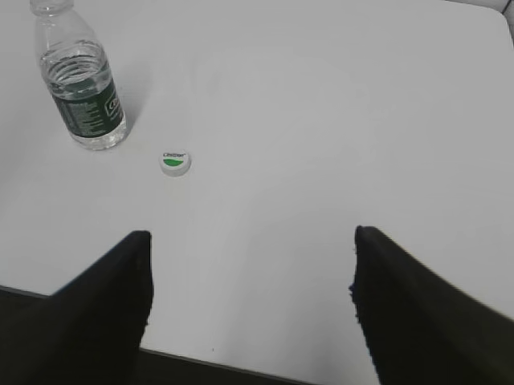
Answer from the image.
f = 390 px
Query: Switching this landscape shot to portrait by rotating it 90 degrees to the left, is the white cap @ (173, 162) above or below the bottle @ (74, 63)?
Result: above
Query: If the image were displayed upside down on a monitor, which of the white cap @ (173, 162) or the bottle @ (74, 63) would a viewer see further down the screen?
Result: the bottle
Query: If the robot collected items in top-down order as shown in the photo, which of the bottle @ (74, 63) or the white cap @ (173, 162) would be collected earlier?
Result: the bottle
